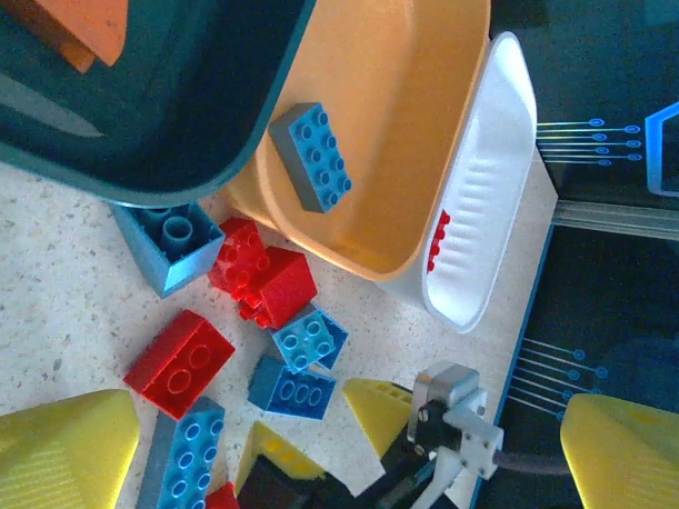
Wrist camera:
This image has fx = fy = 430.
Judging by depth only, is the orange brick at (81, 22) nearer to the viewer than the point at (77, 457)?
Answer: No.
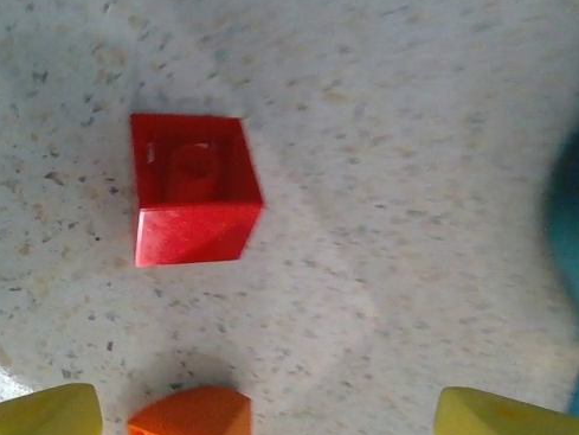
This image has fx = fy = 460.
Judging by depth only, is the point at (481, 72) nearer to the viewer than the point at (248, 56)?
Answer: No.
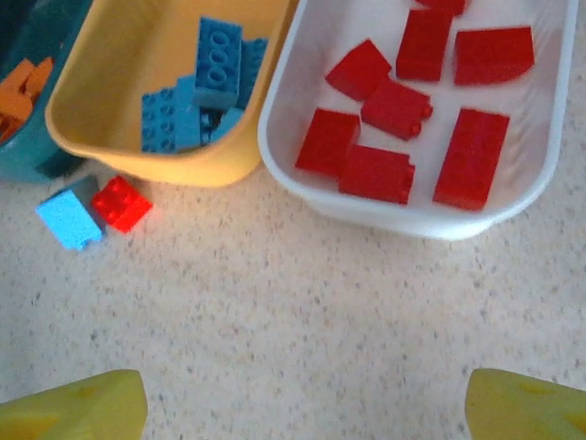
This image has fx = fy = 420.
Judging by depth only, is the white tub at (424, 216) nearer to the viewer than the point at (216, 237)?
Answer: Yes.
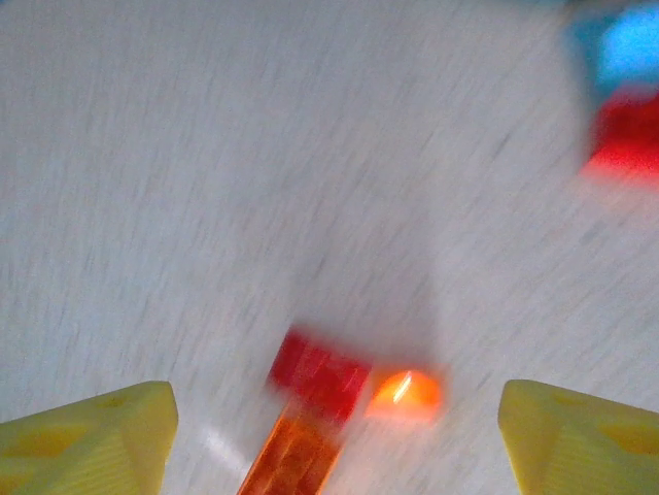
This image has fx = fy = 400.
Judging by depth only, is the long orange brick at (293, 459) nearer to the viewer than the point at (314, 113)?
Answer: Yes.
